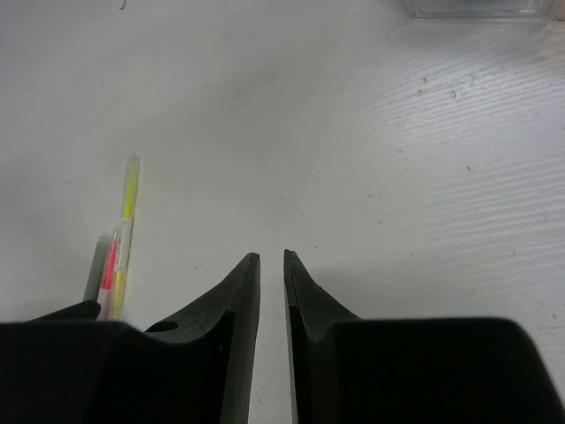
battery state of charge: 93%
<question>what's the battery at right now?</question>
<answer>93%</answer>
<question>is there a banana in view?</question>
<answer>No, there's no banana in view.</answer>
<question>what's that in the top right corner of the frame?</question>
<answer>a clear plastic container</answer>
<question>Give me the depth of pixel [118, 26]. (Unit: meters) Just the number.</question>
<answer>0.290</answer>
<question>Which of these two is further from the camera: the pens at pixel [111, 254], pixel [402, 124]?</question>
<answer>pens at pixel [111, 254]</answer>
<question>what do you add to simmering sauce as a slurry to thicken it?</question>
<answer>cornstarch mixed with cold water</answer>
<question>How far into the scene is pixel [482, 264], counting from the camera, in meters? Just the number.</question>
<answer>0.202</answer>
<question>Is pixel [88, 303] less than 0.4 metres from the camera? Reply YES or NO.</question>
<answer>YES</answer>
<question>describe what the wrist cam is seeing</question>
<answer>Dark gripper fingers over a pale, mostly bare surface, with a few thin pen-like sticks at left and part of a clear container at the top right.</answer>
